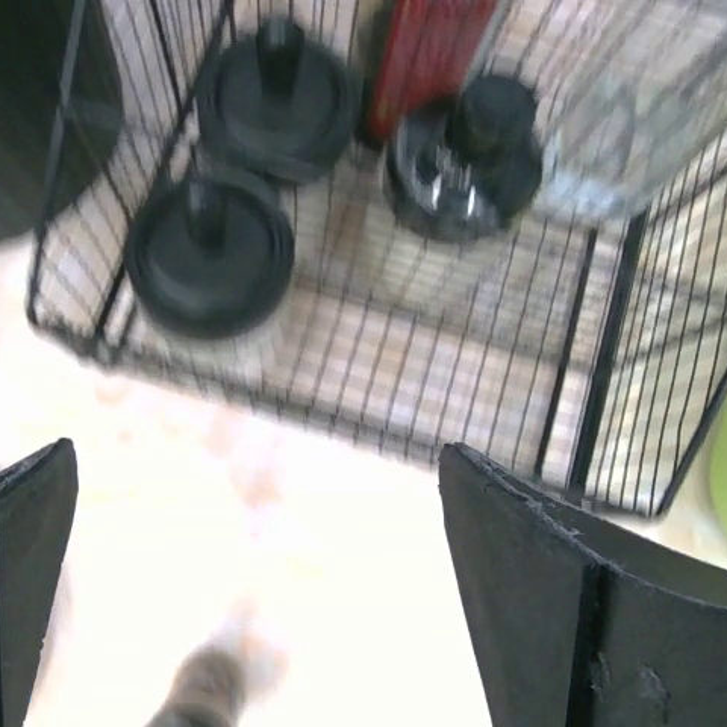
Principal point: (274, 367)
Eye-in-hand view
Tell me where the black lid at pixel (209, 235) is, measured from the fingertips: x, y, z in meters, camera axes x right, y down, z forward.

[-0.019, -0.066, 0.078]

